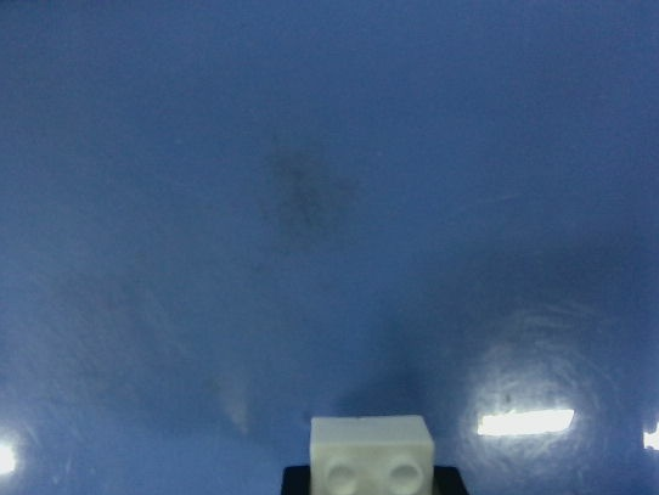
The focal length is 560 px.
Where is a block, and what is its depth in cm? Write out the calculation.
Location: (371, 462)
Opposite edges: (311, 486), (431, 486)
Size in pixels = 431 − 311 = 120 px
True size ≈ 3.2 cm
Distance from the camera = focal length × true size / size in pixels = 560 × 3.2 / 120 = 14.9 cm
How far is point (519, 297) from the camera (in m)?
0.169
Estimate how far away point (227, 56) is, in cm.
16.0
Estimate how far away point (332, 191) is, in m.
0.165
